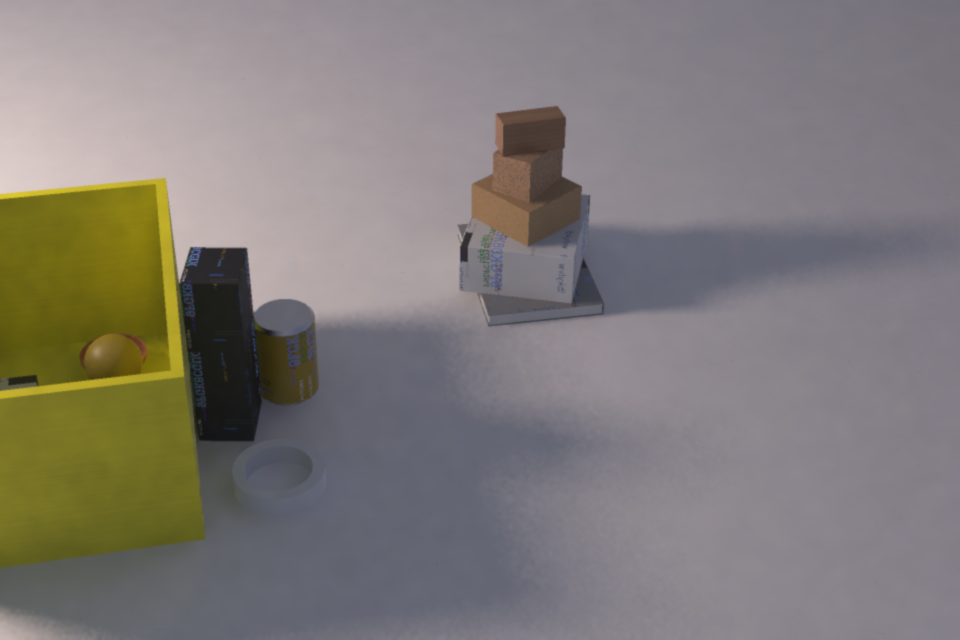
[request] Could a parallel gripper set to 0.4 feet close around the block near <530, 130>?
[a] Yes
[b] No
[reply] [a]
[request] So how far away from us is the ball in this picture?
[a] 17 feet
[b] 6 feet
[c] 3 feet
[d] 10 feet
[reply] [b]
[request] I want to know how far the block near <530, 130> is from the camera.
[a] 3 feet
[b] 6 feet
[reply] [b]
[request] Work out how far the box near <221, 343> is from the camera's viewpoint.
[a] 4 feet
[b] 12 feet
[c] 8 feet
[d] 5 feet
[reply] [d]
